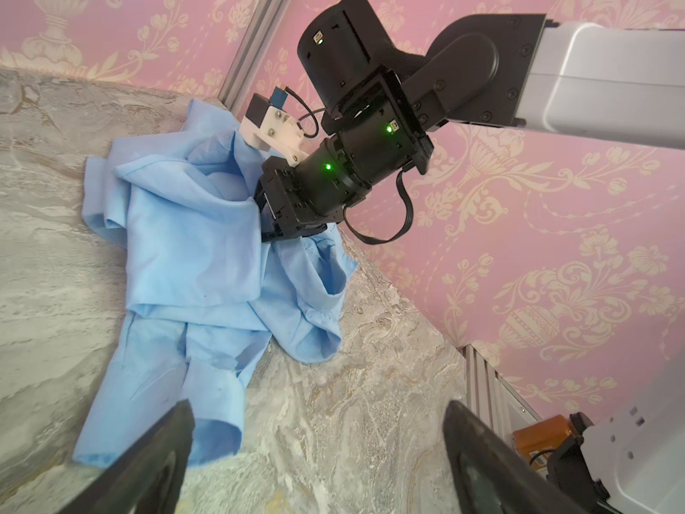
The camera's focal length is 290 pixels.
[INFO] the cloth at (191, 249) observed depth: 25.5 cm
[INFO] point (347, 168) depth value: 24.9 cm
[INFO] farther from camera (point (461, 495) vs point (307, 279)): point (307, 279)
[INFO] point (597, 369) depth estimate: 56.9 cm
